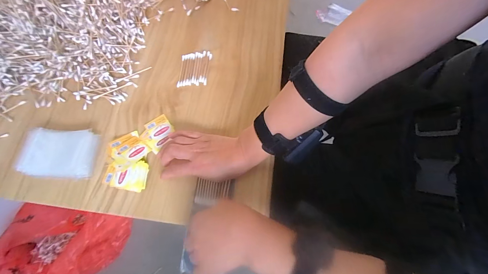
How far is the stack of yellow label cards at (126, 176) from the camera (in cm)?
36.4
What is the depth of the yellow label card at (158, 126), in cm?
40.5
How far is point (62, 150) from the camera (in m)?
0.36
